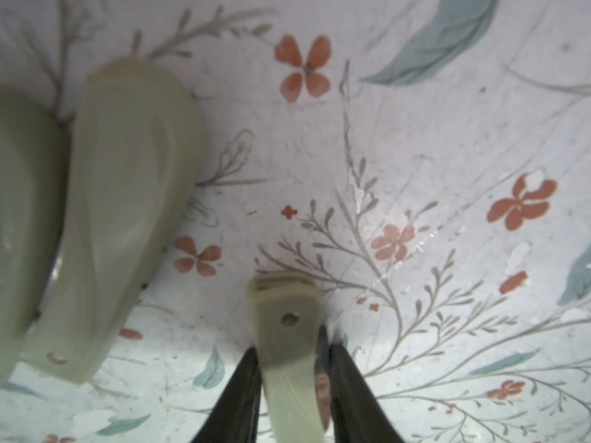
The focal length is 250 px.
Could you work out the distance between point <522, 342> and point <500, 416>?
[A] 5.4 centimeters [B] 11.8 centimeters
A
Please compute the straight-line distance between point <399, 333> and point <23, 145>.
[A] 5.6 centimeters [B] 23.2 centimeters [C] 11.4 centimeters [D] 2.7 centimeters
C
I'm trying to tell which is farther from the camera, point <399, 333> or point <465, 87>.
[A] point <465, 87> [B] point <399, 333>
B
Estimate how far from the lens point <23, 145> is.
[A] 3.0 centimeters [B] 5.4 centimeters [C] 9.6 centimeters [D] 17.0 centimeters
B
